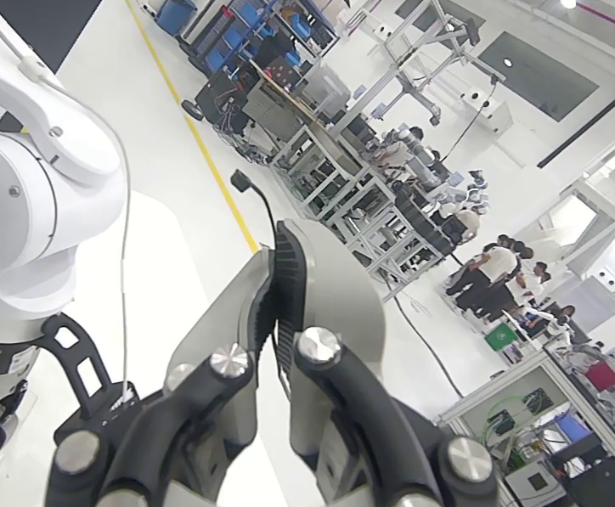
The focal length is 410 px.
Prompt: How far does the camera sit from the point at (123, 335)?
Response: roughly 55.4 cm

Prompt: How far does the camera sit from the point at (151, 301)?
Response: roughly 65.2 cm

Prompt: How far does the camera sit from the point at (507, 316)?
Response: roughly 592.4 cm

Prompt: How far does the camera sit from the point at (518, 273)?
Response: roughly 560.9 cm

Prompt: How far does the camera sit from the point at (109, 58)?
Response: roughly 347.1 cm

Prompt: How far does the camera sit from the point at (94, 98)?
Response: roughly 267.1 cm

